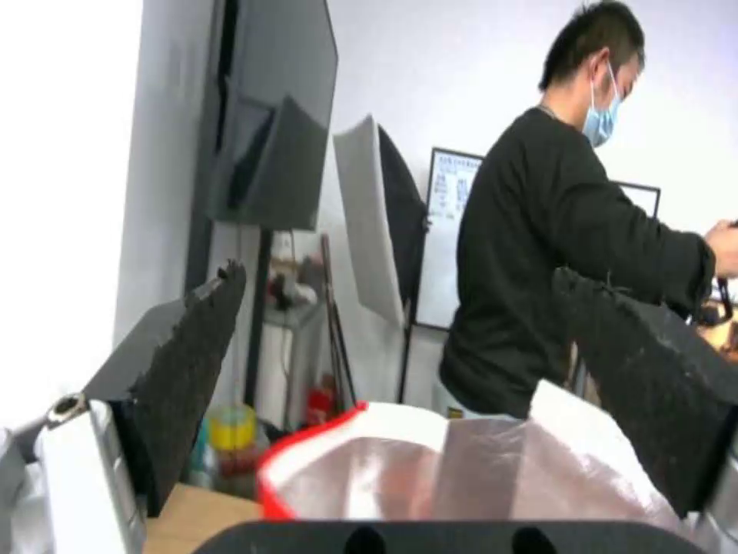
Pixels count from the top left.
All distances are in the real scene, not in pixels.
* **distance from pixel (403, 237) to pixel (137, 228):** 114 cm
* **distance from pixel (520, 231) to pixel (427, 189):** 168 cm
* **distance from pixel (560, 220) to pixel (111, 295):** 92 cm
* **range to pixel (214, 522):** 66 cm
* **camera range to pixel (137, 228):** 73 cm
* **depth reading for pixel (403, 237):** 169 cm
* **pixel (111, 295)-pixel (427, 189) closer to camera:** Pixel (111, 295)
